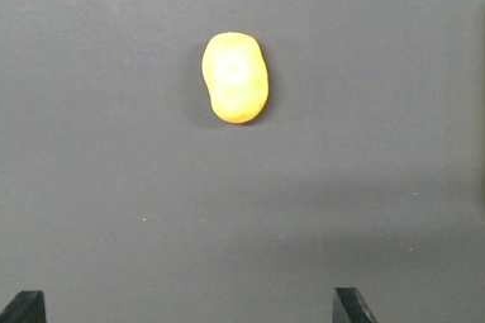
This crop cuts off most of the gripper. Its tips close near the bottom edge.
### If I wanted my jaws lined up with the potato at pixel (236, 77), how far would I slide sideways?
0.024 meters to the right.

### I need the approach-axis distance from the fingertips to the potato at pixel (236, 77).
Roughly 0.328 meters.

